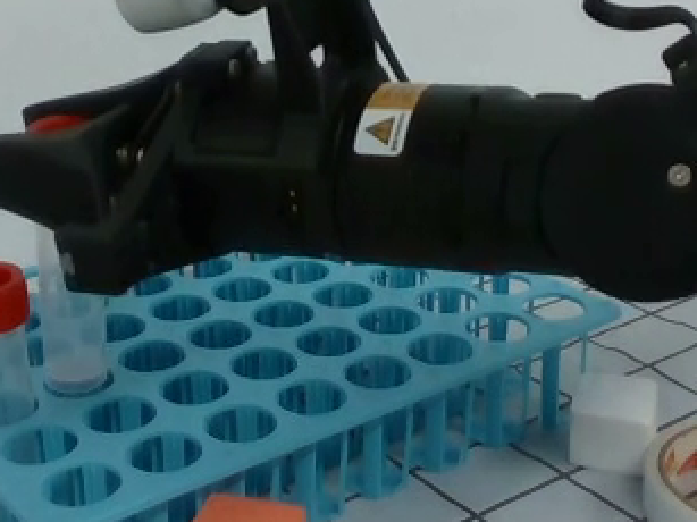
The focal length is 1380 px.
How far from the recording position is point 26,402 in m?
0.518

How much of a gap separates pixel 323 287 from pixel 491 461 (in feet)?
0.365

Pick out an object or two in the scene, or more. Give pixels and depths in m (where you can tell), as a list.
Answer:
- clear test tube [76,318]
- white cube [616,418]: 0.591 m
- blue test-tube rack [271,389]: 0.541 m

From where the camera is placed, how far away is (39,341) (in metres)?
0.577

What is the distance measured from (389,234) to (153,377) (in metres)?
0.157

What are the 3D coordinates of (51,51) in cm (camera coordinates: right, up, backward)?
(-14.9, 10.5, -68.5)

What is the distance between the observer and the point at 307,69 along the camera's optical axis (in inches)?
17.13

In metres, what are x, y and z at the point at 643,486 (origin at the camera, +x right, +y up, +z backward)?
(0.120, -0.092, -0.572)

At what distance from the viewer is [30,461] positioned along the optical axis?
1.677ft

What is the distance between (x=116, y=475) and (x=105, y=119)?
0.129 m

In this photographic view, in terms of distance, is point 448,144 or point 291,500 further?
point 291,500

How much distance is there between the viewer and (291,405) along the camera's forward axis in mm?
546

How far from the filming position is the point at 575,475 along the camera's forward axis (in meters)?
0.597

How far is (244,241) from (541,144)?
107 mm

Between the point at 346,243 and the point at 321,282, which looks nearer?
the point at 346,243

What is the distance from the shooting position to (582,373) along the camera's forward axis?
0.653m

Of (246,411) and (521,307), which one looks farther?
(521,307)

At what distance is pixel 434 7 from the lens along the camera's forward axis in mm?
844
